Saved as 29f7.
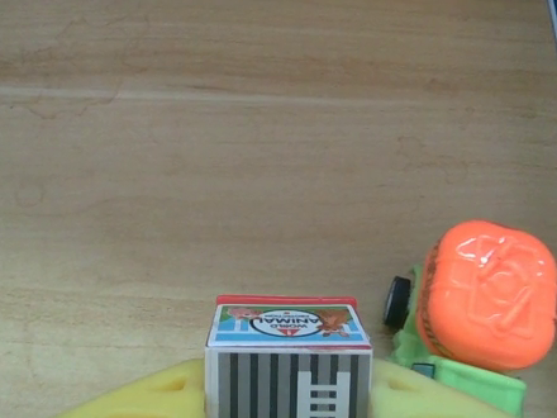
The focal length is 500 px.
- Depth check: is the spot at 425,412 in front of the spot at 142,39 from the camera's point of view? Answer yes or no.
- Yes
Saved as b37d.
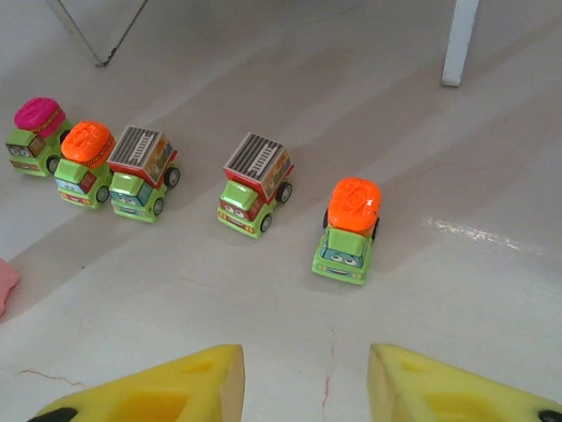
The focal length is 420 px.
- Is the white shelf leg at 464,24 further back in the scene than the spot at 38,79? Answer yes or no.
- No
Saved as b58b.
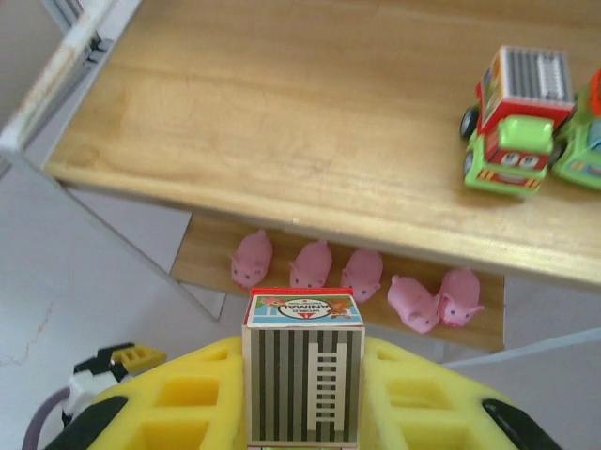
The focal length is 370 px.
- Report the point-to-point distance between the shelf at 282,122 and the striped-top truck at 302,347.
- 129 millimetres
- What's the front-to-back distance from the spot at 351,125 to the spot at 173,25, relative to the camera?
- 33 millimetres
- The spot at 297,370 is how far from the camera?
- 76 millimetres
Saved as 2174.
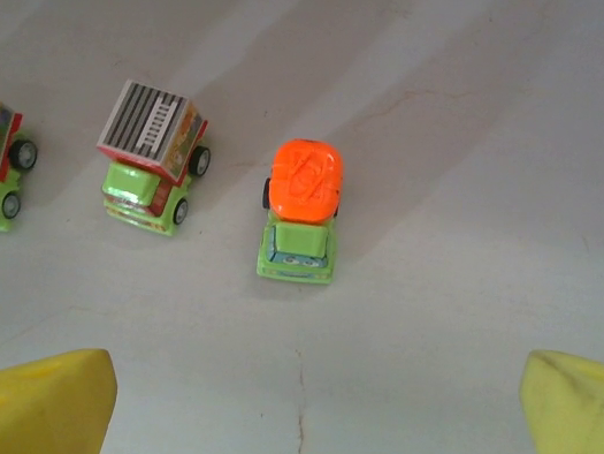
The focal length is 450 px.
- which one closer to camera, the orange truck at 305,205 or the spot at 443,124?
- The orange truck at 305,205
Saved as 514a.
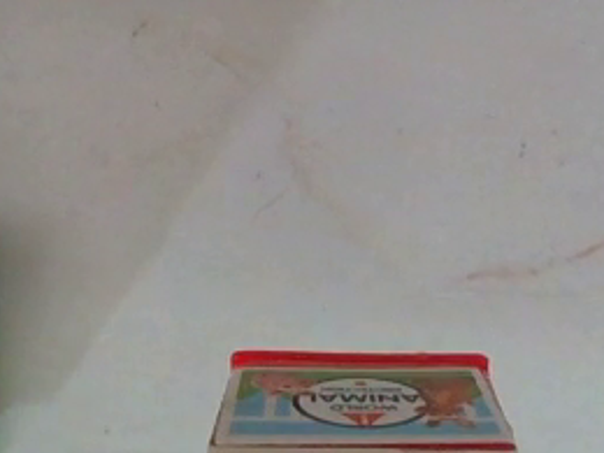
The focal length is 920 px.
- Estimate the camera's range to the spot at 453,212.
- 174 millimetres
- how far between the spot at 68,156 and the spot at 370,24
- 62 millimetres
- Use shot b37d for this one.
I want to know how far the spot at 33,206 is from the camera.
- 298 millimetres
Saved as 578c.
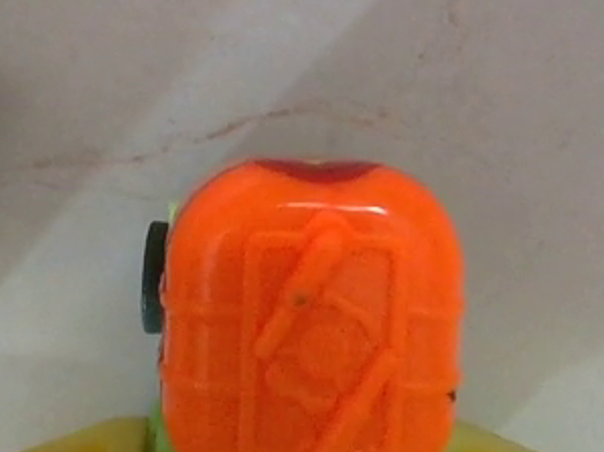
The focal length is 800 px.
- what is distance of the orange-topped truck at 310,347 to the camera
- 65 millimetres
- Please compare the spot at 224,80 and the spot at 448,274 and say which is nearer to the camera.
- The spot at 448,274
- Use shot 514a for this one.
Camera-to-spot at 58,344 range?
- 177 millimetres
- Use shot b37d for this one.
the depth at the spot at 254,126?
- 297 millimetres
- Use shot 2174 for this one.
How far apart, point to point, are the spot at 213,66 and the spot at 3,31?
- 106 millimetres
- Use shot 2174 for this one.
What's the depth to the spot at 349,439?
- 170 millimetres
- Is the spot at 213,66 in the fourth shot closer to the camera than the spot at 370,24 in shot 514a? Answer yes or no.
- No
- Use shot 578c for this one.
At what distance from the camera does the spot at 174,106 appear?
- 96 millimetres
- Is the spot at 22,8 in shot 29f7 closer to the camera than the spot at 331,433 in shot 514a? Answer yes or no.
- No
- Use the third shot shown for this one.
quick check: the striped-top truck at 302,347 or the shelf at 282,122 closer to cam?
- The striped-top truck
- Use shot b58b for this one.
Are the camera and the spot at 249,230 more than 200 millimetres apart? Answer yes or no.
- Yes
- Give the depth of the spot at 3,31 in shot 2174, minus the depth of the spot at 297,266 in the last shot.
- 154 millimetres
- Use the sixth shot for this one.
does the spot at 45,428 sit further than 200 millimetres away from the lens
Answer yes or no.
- No
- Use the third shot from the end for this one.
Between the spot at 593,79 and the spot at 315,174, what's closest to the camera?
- The spot at 315,174
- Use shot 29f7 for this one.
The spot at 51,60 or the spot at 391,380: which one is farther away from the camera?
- The spot at 51,60
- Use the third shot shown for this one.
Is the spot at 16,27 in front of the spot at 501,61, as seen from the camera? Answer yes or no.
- No
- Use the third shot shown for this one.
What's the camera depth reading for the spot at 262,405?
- 77 millimetres
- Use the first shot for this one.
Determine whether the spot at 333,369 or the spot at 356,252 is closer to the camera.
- The spot at 333,369
